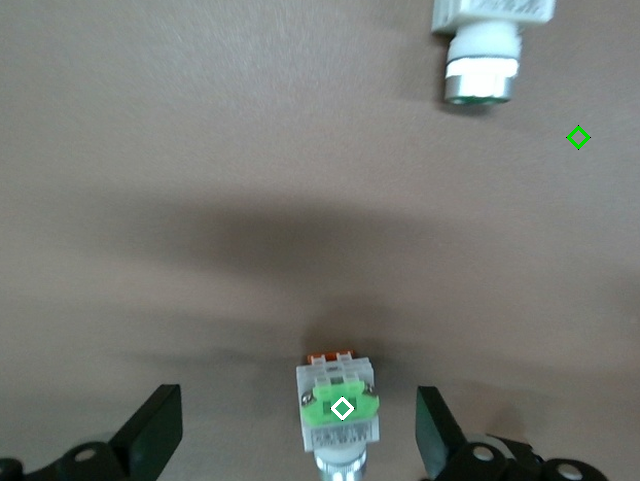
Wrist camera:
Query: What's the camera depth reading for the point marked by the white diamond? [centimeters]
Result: Estimated at 18.5 centimetres.
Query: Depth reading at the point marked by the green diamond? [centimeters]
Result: That's 18.7 centimetres.
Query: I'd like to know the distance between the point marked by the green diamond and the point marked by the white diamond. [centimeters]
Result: That's roughly 17.0 centimetres.
